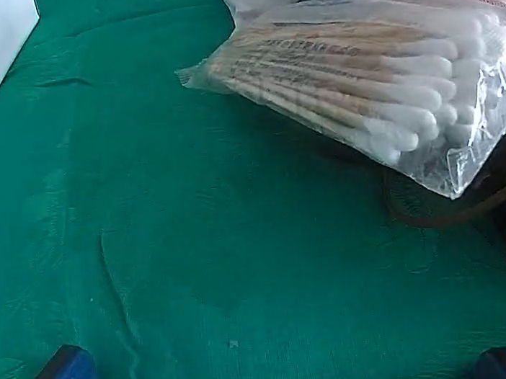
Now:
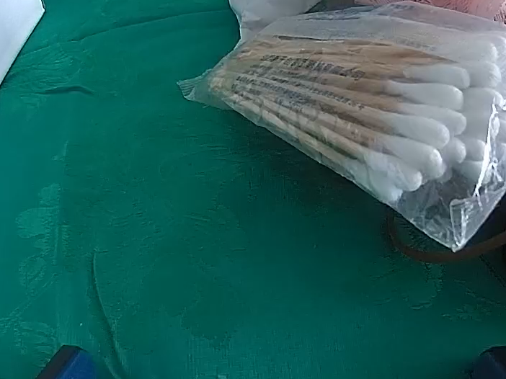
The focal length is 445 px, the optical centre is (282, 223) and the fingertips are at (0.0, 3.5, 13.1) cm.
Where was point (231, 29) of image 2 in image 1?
[224, 20]
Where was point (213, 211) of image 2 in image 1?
[216, 188]
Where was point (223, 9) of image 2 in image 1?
[215, 2]
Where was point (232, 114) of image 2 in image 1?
[231, 97]
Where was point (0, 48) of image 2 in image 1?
out of view
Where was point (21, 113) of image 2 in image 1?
[22, 105]
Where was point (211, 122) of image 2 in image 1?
[210, 106]
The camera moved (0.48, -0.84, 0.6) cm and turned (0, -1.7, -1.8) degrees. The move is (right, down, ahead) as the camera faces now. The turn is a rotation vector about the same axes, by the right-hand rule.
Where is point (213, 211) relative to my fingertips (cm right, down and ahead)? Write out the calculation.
In image 1: (216, 188)
Lens distortion: small
Without the rotation = (216, 188) rotated by (0, 1.7, 1.8) degrees = (231, 186)
Disparity in y = 186 - 211 = -25 px
Pixels from centre = 186 - 223 = -37 px
Depth = (focal length × move down - pixels from centre × move ahead) / disparity = (445 × (-0.84) - (-37) × 0.6) / (-25) = (-373.8 - (-22.2)) / (-25) = -351.6 / (-25) = 14.1 cm
Right of the camera = (x - centre x) × depth / focal length = (213 - 282) × 14.1 / 445 = -2.2 cm
Down from the camera = (y - centre y) × depth / focal length = (211 - 223) × 14.1 / 445 = -0.4 cm
Offset = (right, down, depth) - fingertips = (-2.2, -0.4, 14.1) - (0.0, 3.5, 13.1) = (-2.2, -3.9, 1.0) cm
Is that point where the fingertips would close? no
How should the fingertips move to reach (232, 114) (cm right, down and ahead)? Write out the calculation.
In image 1: (231, 97)
Lens distortion: too large to triangulate
Depth by eye ≈ 16.7 cm
Right of the camera = (x - centre x) × depth / focal length = (232 - 282) × 16.7 / 445 = -1.9 cm
Down from the camera = (y - centre y) × depth / focal length = (114 - 223) × 16.7 / 445 = -4.1 cm
Offset = (right, down, depth) - fingertips = (-1.9, -4.1, 16.7) - (0.0, 3.5, 13.1) = (-1.9, -7.6, 3.6) cm
Is that point where the fingertips would close? no
